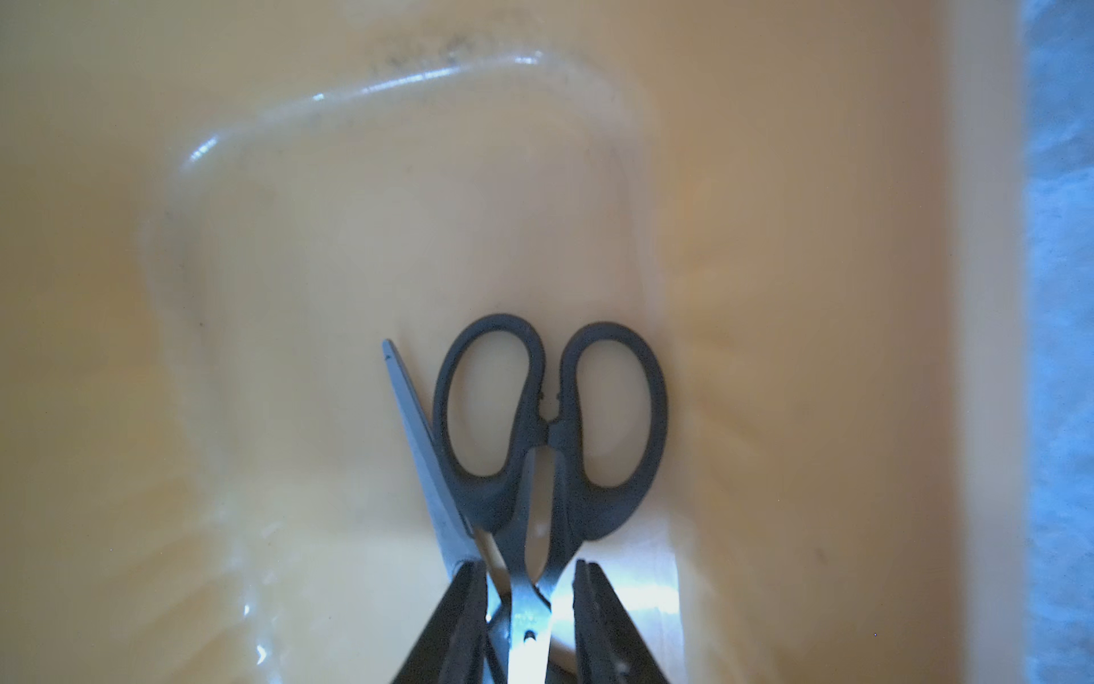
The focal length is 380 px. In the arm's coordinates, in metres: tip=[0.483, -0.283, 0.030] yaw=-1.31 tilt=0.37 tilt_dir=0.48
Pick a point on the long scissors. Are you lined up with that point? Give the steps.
Long scissors: pixel (488, 502)
Going straight down, the gripper lands at: (538, 546)
Error right in the image ≈ -0.013 m
Error up in the image ≈ 0.012 m
Image right, in the arm's axes = (cos(yaw), sin(yaw)) = (cos(-1.31), sin(-1.31)) = (0.258, -0.966)
Image up, in the arm's axes = (-sin(yaw), cos(yaw)) = (0.966, 0.258)
Move = error right × image right + error up × image up = -0.013 × (0.258, -0.966) + 0.012 × (0.966, 0.258) = (0.008, 0.016) m
Goal = tip + move = (0.483, -0.283) + (0.008, 0.016) = (0.491, -0.267) m
Length of the move = √(0.008² + 0.016²) = 0.018 m
Lined up (within 0.02 m)? 0.018 < 0.02, so yes
